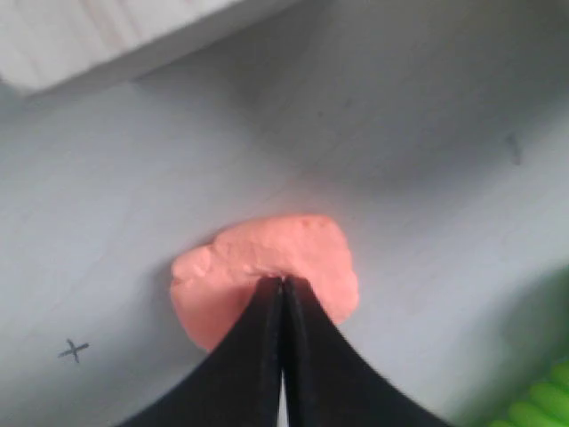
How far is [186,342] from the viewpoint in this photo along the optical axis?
152 millimetres

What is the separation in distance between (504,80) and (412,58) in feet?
0.10

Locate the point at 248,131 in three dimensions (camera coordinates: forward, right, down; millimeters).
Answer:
(132, -10, -19)

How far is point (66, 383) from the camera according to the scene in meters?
0.15

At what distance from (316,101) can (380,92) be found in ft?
0.07

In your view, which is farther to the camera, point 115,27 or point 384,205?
point 384,205

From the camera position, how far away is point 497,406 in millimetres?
168

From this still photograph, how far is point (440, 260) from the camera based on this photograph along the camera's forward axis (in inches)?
5.97

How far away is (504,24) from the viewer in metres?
0.13

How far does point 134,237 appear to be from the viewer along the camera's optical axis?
0.455 feet

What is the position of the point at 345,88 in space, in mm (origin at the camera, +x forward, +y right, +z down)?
(131, 19, -31)

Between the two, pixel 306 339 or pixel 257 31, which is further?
pixel 257 31

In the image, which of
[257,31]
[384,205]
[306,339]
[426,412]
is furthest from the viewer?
[384,205]

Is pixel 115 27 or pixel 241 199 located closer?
pixel 115 27

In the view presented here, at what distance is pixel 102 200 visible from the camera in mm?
134

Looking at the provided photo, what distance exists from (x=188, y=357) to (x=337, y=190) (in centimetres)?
7.8

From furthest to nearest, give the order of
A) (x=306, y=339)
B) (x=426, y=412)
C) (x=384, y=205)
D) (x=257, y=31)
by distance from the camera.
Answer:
(x=384, y=205)
(x=257, y=31)
(x=306, y=339)
(x=426, y=412)

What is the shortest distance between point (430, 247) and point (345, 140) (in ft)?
0.16

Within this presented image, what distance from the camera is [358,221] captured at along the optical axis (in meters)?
0.14

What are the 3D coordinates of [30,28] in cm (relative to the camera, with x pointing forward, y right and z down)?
(6.3, -3.6, -2.4)

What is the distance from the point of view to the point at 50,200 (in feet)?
0.43

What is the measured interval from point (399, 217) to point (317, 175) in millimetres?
32

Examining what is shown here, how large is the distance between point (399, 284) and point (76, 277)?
0.11 meters
